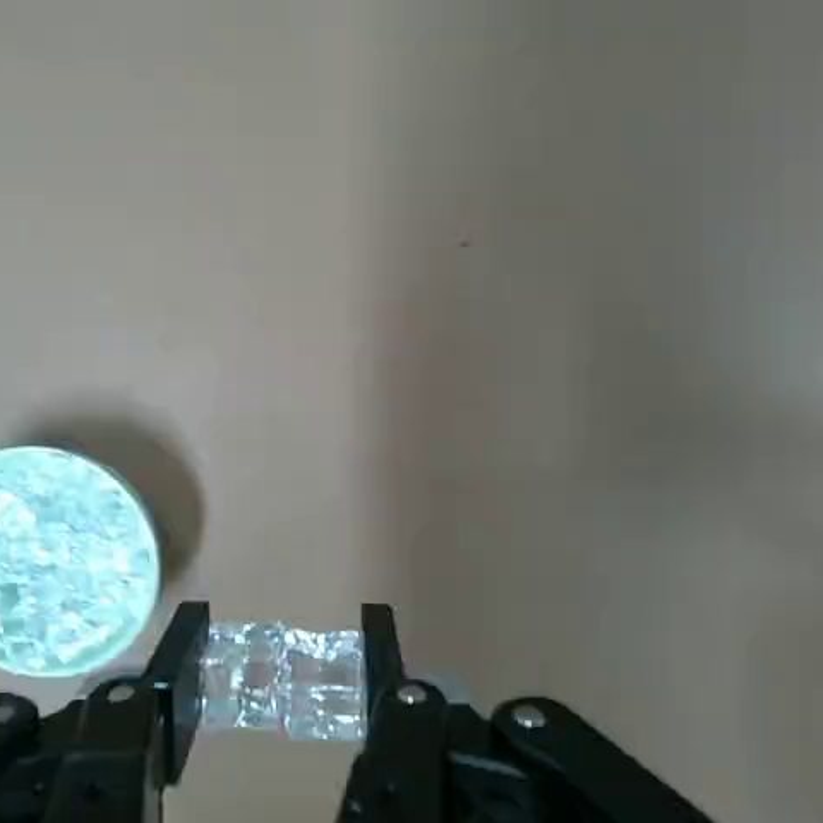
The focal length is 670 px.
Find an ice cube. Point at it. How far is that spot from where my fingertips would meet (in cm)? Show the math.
Where the fingertips would meet: pixel (286, 636), depth ~ 15.6 cm
Ice cube: pixel (285, 681), depth ~ 13.7 cm
Forward = object depth - fingertip depth = 13.7 - 15.6 = -1.9 cm
Right of the fingertips ~ 0.1 cm
Down from the fingertips ~ 0.3 cm
Distance = sqrt(forward**2 + right**2 + down**2) = sqrt((-1.9)**2 + 0.1**2 + 0.3**2) = 1.9 cm
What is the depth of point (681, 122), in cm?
39.4
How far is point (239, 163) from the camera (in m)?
0.399
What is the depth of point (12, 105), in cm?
39.6
